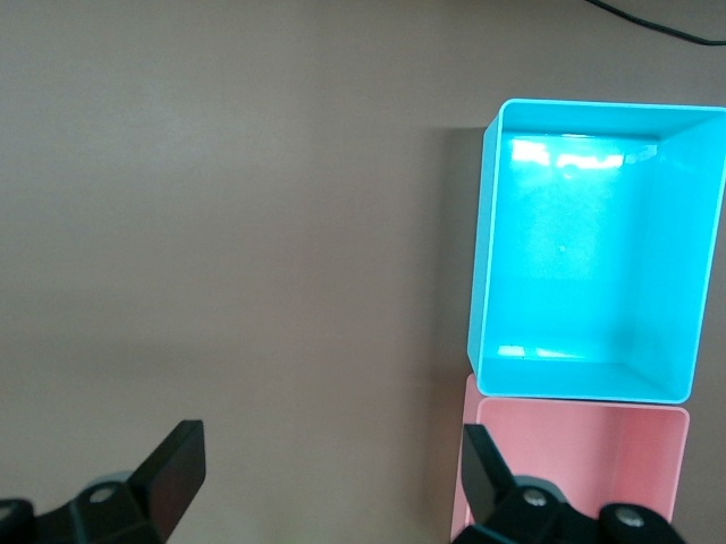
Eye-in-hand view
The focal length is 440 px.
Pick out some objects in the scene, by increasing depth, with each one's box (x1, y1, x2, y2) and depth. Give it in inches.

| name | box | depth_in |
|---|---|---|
| blue plastic bin | [468, 100, 726, 403] | 22.2 |
| pink plastic bin | [451, 375, 689, 538] | 23.9 |

